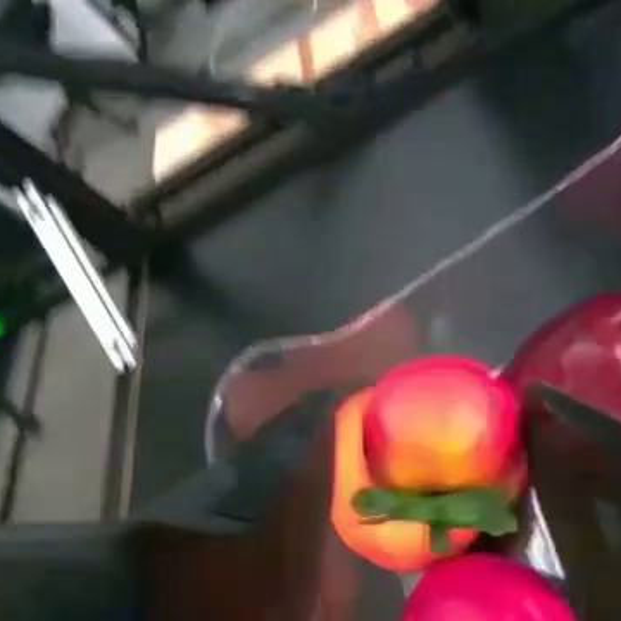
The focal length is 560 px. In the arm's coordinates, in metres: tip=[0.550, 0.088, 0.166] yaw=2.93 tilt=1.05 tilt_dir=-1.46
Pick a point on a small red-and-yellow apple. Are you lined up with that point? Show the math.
Small red-and-yellow apple: at (437, 433)
Where the gripper would land, going straight down: (443, 409)
Error right in the image ≈ 0.002 m
Error up in the image ≈ -0.010 m
Image right, in the arm's axes = (cos(yaw), sin(yaw)) = (cos(2.93), sin(2.93)) = (-0.978, 0.210)
Image up, in the arm's axes = (-sin(yaw), cos(yaw)) = (-0.210, -0.978)
Move = error right · image right + error up · image up = 0.002 · (-0.978, 0.210) + (-0.010) · (-0.210, -0.978) = (0.000, 0.010) m
New position = tip + move = (0.550, 0.088) + (0.000, 0.010) = (0.550, 0.098) m
Distance to move = √(0.000² + 0.010²) = 0.010 m
Lined up (within 0.02 m)? 0.010 < 0.02, so yes
